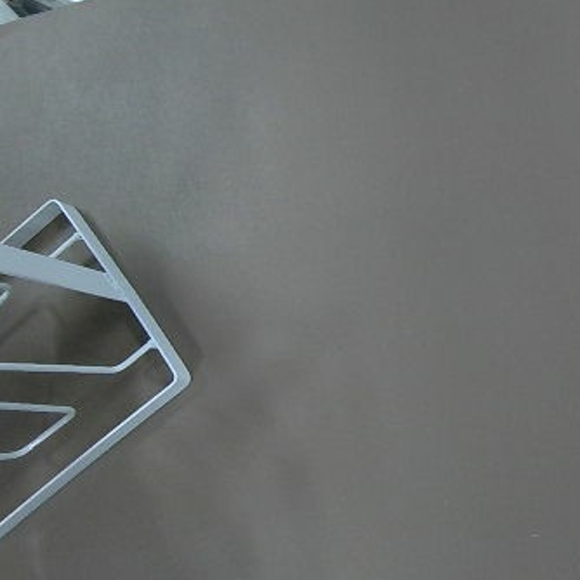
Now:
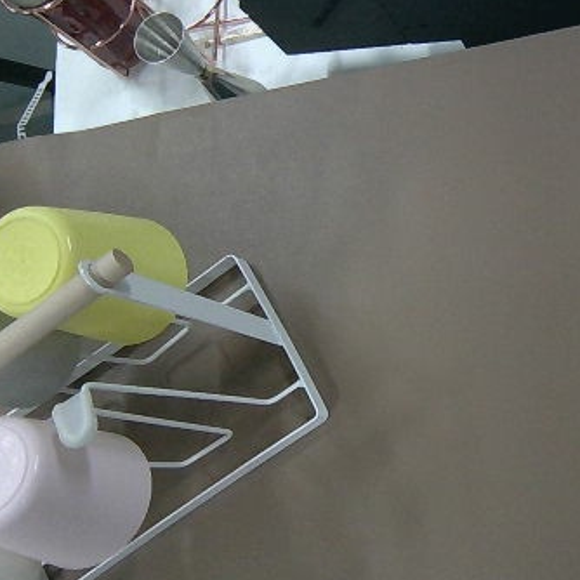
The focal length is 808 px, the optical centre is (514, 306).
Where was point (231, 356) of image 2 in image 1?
[67, 319]
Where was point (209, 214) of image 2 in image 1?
[23, 155]
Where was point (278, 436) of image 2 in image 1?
[132, 409]
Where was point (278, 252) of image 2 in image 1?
[112, 193]
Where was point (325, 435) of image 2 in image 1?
[189, 401]
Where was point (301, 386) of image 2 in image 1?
[153, 347]
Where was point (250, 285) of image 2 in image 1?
[81, 234]
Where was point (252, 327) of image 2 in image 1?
[88, 282]
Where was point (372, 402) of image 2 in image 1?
[241, 357]
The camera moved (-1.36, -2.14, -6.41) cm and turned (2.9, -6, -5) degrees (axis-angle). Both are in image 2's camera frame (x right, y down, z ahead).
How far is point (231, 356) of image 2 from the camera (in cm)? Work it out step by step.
In image 1: (67, 319)
Lens distortion: small
With the camera's turn undone = (67, 319) rotated by (-2.9, 6, 5) degrees = (170, 325)
Parallax in x = 170 − 231 = -61 px
Pixels from centre = 170 − 514 = -344 px
Depth = (focal length × move right − pixels from centre × move ahead) ÷ parallax = (808 × (-1.36) − (-344) × (-6.41)) ÷ (-61) = (-1098.88 − 2205.04) ÷ (-61) = -3303.92 ÷ (-61) = 54.2 cm
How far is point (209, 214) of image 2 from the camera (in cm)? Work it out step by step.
In image 1: (23, 155)
Lens distortion: small
With the camera's turn undone = (23, 155) rotated by (-2.9, 6, 5) degrees = (148, 168)
Parallax in x = 148 − 209 = -61 px
Pixels from centre = 148 − 514 = -366 px
Depth = (focal length × move right − pixels from centre × move ahead) ÷ parallax = (808 × (-1.36) − (-366) × (-6.41)) ÷ (-61) = (-1098.88 − 2346.06) ÷ (-61) = -3444.94 ÷ (-61) = 56.5 cm
